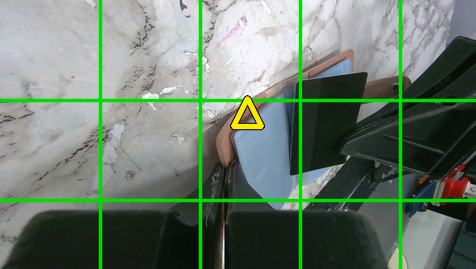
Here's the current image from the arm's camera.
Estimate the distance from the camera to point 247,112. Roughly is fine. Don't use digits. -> One hundred fifty-three millimetres
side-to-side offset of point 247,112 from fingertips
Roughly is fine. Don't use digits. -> Right twelve millimetres
